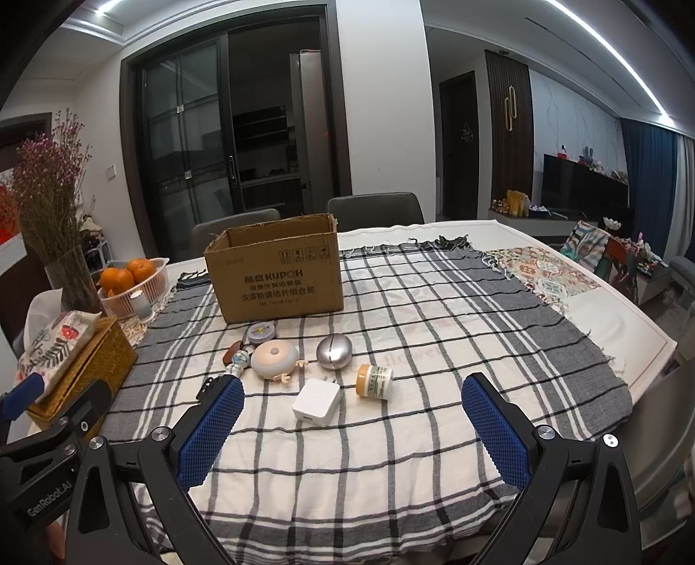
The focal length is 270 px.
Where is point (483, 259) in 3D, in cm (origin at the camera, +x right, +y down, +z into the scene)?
(34.3, -10.5, 63.6)

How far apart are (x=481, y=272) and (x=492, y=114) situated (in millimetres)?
2684

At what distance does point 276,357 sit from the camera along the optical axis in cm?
35.3

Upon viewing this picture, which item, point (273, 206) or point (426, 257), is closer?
point (426, 257)

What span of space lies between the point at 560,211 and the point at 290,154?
12.472 feet

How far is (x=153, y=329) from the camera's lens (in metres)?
0.479

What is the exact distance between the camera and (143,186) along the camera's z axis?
1.369 meters

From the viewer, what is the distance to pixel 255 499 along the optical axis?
0.205 m

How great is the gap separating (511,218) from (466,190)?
3.118 ft

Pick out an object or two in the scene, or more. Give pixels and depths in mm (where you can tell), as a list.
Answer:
- white charger (317, 399): 300 mm
- shiny silver egg (333, 347): 369 mm
- white table (616, 322)
- long light strip (612, 51)
- blue curtain (651, 183)
- dark TV (581, 191)

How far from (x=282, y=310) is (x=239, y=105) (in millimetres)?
3743

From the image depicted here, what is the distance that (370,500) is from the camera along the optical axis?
206mm

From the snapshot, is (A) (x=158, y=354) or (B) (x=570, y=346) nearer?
(B) (x=570, y=346)

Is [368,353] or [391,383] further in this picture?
[368,353]

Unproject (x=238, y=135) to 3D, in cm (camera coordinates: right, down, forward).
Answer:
(-155.6, -225.8, 294.5)

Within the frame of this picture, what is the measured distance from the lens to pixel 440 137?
10.597ft

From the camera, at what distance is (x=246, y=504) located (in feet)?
0.653

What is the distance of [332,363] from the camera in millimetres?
354
